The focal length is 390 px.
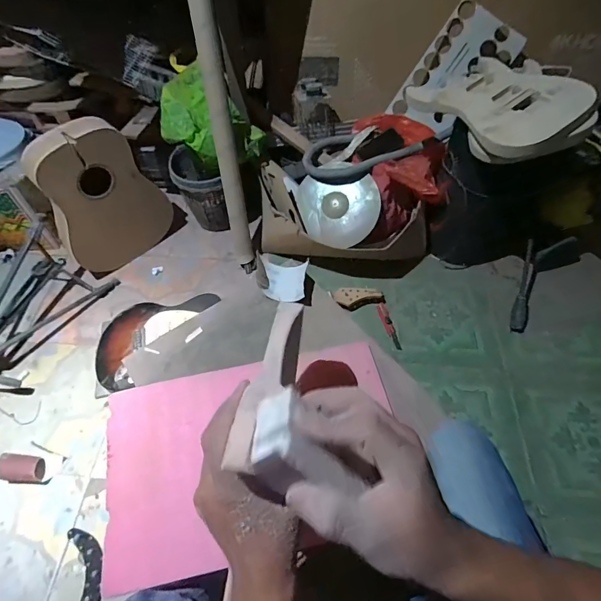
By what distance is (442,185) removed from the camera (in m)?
1.264

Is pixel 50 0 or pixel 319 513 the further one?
pixel 50 0

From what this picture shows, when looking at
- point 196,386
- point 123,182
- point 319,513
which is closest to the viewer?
point 319,513

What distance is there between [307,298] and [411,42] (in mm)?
1319

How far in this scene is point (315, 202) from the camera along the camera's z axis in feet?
4.341

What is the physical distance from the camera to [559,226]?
130.1 cm

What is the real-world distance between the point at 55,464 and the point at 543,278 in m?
1.660

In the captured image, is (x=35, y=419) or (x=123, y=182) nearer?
(x=35, y=419)

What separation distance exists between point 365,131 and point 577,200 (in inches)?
28.06

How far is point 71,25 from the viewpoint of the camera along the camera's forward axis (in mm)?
1228

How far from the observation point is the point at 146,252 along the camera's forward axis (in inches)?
60.45

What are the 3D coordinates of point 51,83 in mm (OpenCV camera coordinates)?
(-874, -764, 1373)

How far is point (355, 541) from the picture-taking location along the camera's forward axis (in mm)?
234

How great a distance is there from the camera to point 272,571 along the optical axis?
0.969 ft

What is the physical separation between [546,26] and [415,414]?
1472 mm

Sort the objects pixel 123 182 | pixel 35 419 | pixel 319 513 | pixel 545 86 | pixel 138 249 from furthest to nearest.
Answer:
pixel 138 249
pixel 123 182
pixel 35 419
pixel 545 86
pixel 319 513

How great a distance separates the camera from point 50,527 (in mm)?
1016

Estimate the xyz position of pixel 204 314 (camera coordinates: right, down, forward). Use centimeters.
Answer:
(-21.2, 3.1, 86.6)

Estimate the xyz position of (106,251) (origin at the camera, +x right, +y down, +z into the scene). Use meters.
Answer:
(-0.701, -0.176, 1.415)

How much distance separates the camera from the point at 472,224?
1.292 meters

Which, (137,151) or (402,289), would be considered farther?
(137,151)

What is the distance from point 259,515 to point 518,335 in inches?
48.23

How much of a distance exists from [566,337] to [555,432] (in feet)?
1.058
